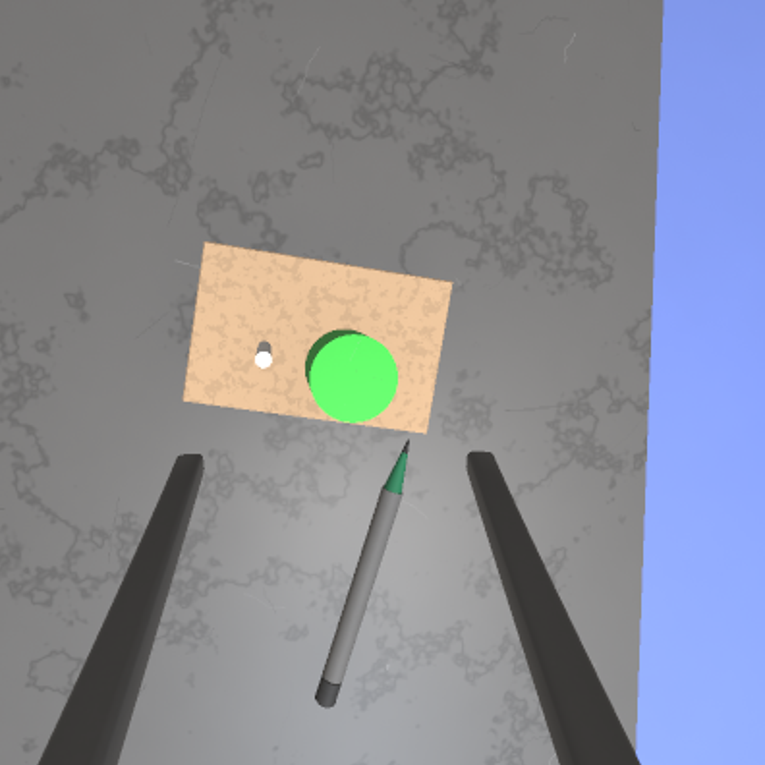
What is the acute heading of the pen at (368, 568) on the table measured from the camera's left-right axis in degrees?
72°.
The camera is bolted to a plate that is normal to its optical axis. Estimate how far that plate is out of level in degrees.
14°.
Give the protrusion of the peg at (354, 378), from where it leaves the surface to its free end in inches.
1.1 inches.
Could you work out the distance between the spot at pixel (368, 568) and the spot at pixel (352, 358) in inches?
4.3 inches.
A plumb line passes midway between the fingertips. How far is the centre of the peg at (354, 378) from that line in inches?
0.7 inches.
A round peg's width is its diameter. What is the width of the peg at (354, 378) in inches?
1.2 inches.
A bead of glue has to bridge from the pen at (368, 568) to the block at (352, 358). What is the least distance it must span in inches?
0.3 inches.
